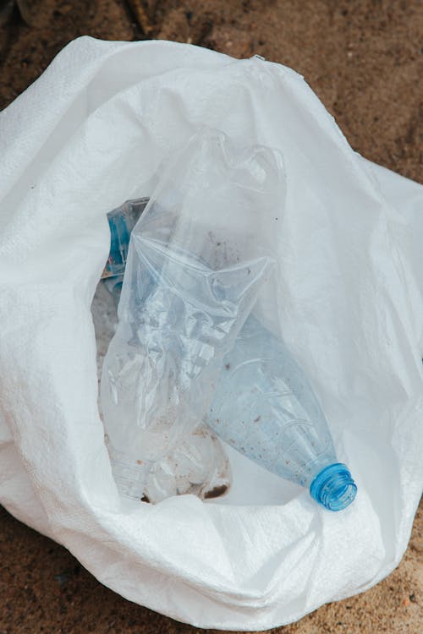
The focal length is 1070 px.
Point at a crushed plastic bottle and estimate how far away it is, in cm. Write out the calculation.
Pixel: (184, 303)
Edge pixels: (126, 493), (233, 145)
Span in pixels = sqrt((233 - 126)^2 + (493 - 145)^2) = 364 px
Physical span ≈ 29.7 cm
Distance from the camera = focal length * physical span / span in pixels = 1070 * 29.7 / 364 = 87.3 cm
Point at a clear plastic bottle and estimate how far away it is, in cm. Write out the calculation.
Pixel: (277, 418)
Edge pixels: (233, 347), (338, 509)
Span in pixels = sqrt((338 - 233)^2 + (509 - 347)^2) = 193 px
Physical span ≈ 16.2 cm
Distance from the camera = focal length * physical span / span in pixels = 1070 * 16.2 / 193 = 89.8 cm
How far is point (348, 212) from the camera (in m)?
0.848
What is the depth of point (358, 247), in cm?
84.7
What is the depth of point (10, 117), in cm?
81.7
